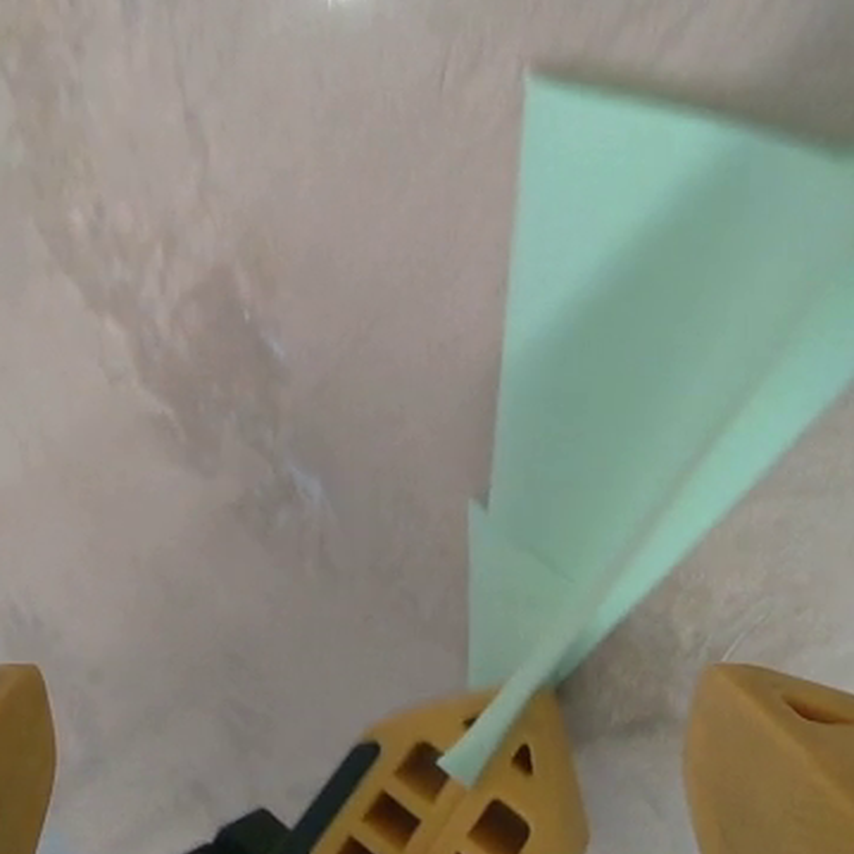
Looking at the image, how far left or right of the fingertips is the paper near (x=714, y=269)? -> Should be 58 millimetres to the right.
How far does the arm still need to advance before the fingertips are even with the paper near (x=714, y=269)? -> Looks like 83 millimetres.
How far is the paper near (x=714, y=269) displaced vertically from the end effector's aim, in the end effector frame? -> 16 millimetres up relative to the gripper axis.
